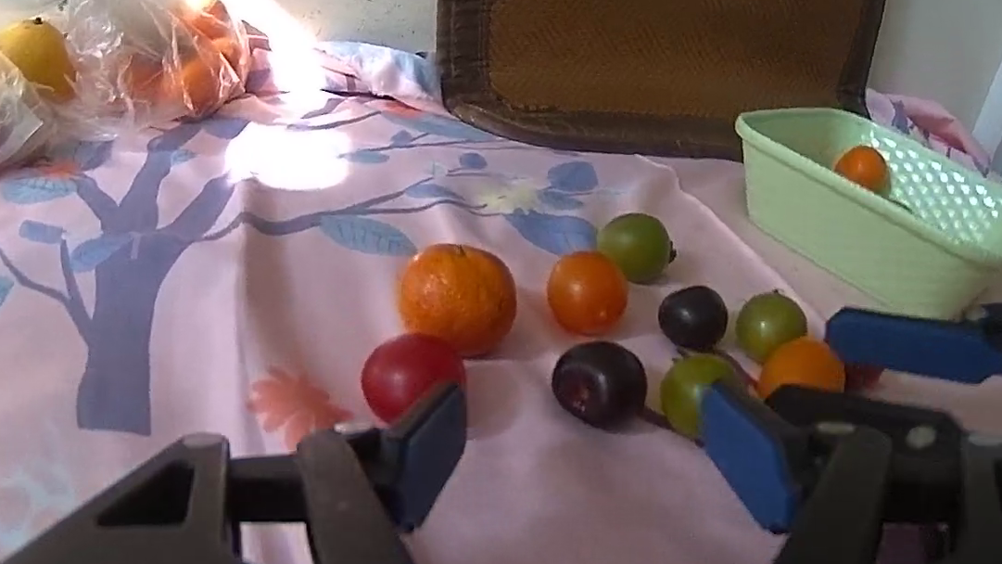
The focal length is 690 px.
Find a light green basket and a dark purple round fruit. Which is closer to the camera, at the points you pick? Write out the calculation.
Light green basket: at (930, 255), depth ≈ 29.8 cm
Dark purple round fruit: at (601, 385), depth ≈ 20.3 cm
Depths: 20.3 < 29.8
Answer: dark purple round fruit
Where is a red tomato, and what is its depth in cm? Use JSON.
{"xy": [404, 368], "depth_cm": 18.3}
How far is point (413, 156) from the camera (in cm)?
35.6
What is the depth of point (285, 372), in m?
0.188
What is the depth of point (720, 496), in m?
0.198
